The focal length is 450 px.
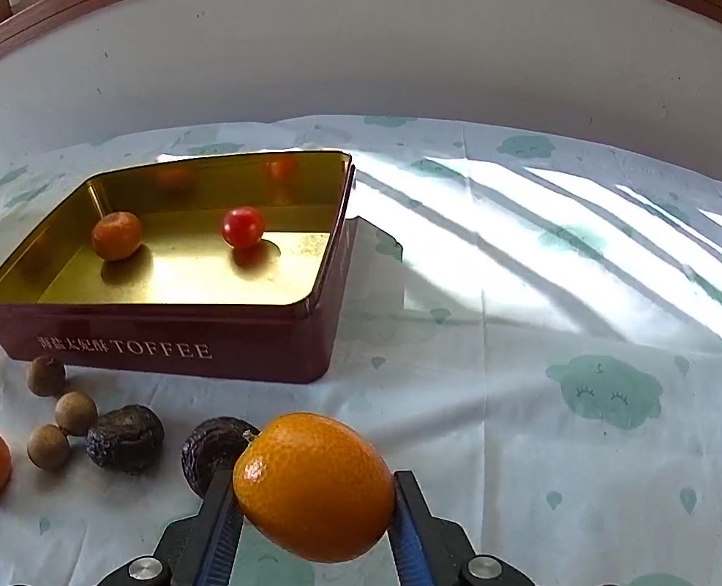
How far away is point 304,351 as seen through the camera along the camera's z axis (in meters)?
0.209

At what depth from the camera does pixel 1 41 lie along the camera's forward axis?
57.2 cm

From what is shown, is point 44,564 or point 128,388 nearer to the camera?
point 44,564

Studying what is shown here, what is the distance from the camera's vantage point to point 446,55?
55.9 cm

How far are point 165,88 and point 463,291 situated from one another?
0.641 meters

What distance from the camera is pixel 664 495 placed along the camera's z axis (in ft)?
0.535

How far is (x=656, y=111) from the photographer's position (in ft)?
1.719

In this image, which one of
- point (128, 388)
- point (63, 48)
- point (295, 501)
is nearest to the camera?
point (295, 501)

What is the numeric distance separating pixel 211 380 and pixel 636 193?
0.428 meters

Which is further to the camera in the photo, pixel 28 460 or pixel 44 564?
pixel 28 460

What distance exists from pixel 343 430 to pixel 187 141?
50.8 cm

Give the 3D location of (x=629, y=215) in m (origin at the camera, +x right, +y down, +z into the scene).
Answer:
(0.246, -0.080, 0.357)

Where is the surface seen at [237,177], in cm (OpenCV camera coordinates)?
(-9.7, -9.5, 34.6)

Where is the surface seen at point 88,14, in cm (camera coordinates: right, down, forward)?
(-43.8, -50.8, 56.1)

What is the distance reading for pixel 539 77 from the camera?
1.799 feet

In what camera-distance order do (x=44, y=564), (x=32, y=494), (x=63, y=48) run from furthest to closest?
1. (x=63, y=48)
2. (x=32, y=494)
3. (x=44, y=564)

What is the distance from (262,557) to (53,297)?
0.867 feet

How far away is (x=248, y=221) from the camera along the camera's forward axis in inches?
11.87

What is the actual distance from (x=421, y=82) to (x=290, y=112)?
20.5cm

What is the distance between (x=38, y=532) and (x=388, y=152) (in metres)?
0.428

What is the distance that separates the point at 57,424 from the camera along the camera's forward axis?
18.6 centimetres

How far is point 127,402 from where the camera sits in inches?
8.39

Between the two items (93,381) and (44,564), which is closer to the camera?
(44,564)
